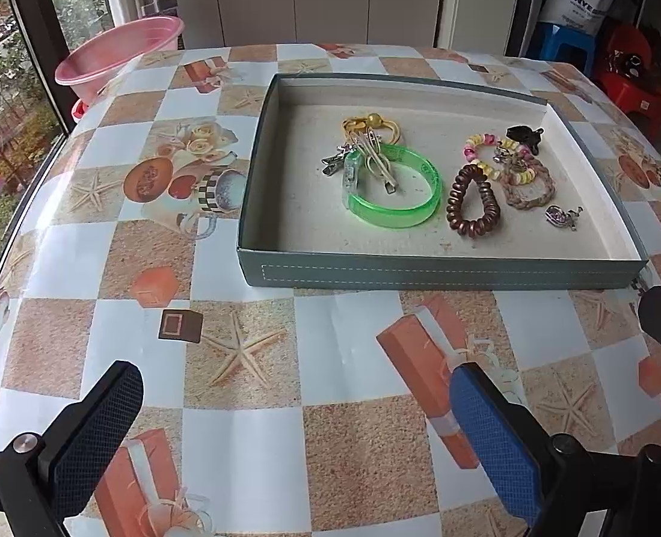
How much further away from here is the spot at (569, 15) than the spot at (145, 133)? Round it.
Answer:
0.75 m.
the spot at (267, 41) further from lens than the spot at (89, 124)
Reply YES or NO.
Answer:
YES.
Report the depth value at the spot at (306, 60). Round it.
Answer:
0.40 m.
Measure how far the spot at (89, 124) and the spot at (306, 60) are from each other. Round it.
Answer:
0.27 m.
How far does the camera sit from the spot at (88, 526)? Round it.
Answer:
0.13 m.
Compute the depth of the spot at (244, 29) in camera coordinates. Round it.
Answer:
1.21 m.
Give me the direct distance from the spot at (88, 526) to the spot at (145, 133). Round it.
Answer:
0.32 m.
